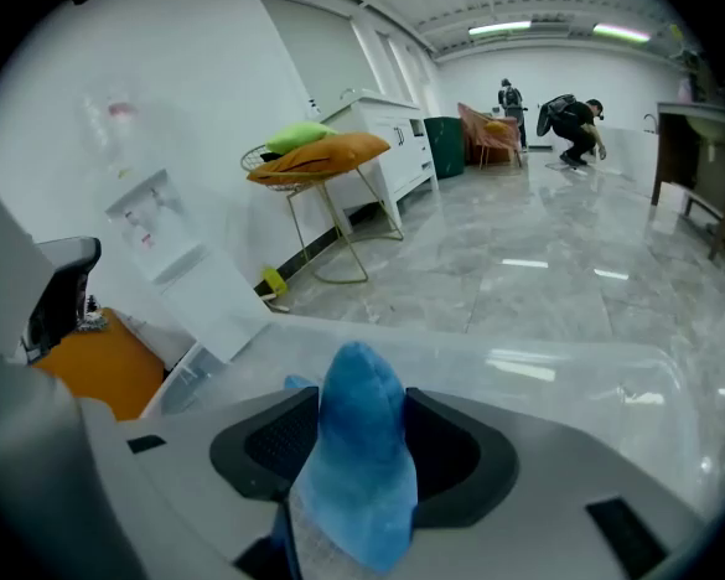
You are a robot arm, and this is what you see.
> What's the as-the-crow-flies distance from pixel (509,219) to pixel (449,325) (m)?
Roughly 0.747 meters.
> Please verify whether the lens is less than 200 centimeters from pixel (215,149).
Yes.
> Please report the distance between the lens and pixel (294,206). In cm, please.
Roughly 106.1 centimeters.
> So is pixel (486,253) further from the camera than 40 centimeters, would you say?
Yes.
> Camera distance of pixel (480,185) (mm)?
Roughly 1355 millimeters.
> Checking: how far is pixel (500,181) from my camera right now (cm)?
Roughly 131.2 centimeters.
